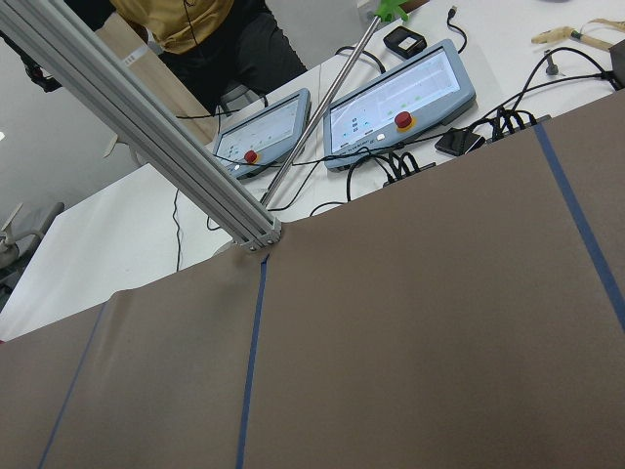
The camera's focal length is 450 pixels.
Input: Please determine how far apart pixel (536, 216) and pixel (497, 159) are.
A: 10 centimeters
B: 6 centimeters
C: 18 centimeters
Output: A
Input: camera to pixel (497, 159) distance pls
A: 84 centimeters
B: 54 centimeters
C: 129 centimeters
Output: B
Input: How far does the camera sit from pixel (503, 341)?
A: 87 centimeters
B: 41 centimeters
Output: B
Input: Along the viewing direction, how far away is pixel (536, 216)?
A: 98 centimeters
B: 47 centimeters
Output: B
Input: Guess how far pixel (495, 293) is from the lens.
A: 44 centimeters
B: 31 centimeters
C: 22 centimeters
D: 63 centimeters
Output: A
